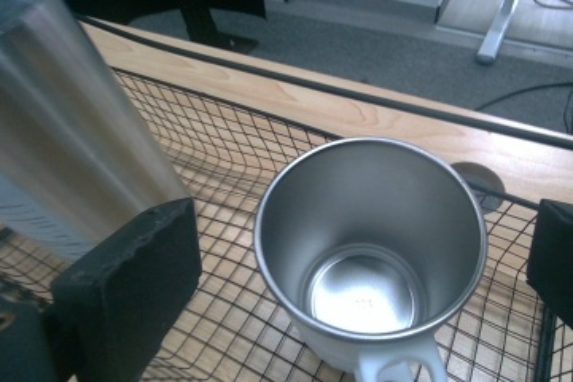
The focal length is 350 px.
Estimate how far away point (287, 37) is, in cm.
157.2
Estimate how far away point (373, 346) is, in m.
0.108
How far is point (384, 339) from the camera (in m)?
0.106
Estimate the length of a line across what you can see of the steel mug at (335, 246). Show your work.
Physical size ~ 7.9 cm
Edges: (256, 219), (471, 292)
Apparent size = sqrt((471 - 256)**2 + (292 - 219)**2) = 227 px
